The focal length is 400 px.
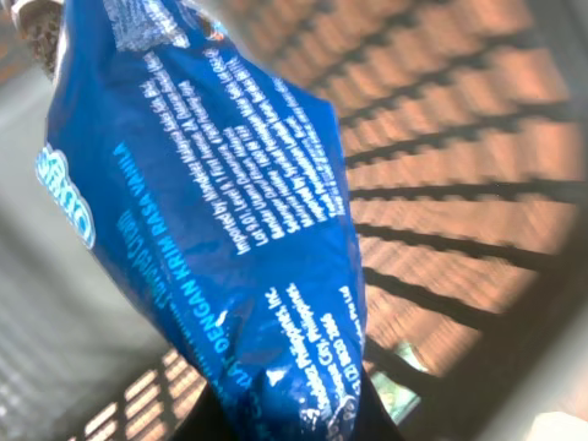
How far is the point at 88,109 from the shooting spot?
0.08 m

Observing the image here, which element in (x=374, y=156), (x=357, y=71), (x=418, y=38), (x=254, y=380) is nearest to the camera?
(x=254, y=380)

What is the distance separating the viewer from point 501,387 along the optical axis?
0.15 metres

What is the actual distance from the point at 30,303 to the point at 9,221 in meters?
0.06

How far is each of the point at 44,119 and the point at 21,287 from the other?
0.13 metres

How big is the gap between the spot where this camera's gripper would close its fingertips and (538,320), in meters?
0.12

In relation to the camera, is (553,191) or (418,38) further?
(418,38)

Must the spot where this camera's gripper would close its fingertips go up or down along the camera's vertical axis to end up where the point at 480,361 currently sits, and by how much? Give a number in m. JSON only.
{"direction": "down", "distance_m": 0.025}

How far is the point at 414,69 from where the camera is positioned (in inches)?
8.84

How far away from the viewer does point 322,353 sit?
66 millimetres

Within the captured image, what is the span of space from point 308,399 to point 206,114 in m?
0.06

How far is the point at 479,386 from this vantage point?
0.525 ft

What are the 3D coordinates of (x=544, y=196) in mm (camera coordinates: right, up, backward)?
(117, 11, -188)

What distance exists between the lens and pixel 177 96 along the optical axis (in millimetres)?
79

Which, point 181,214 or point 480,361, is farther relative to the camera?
point 480,361

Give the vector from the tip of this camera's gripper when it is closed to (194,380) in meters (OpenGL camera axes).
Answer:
(-0.065, -0.075, -0.174)

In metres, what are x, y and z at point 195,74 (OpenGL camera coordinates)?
(-0.020, 0.030, -0.080)

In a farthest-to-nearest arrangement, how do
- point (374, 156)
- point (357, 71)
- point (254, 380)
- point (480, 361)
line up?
1. point (374, 156)
2. point (357, 71)
3. point (480, 361)
4. point (254, 380)

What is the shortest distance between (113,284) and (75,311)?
3.4 cm

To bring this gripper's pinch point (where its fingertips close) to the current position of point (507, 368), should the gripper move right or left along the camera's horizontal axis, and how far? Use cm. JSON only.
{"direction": "right", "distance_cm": 8.8}

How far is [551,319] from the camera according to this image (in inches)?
6.31

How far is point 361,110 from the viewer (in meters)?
0.27

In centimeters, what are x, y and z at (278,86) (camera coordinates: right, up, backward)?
(-0.3, 2.8, -8.4)

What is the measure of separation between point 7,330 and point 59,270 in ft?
0.18

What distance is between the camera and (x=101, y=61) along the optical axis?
80mm

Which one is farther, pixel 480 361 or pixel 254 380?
pixel 480 361

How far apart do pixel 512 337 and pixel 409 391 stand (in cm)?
4.9
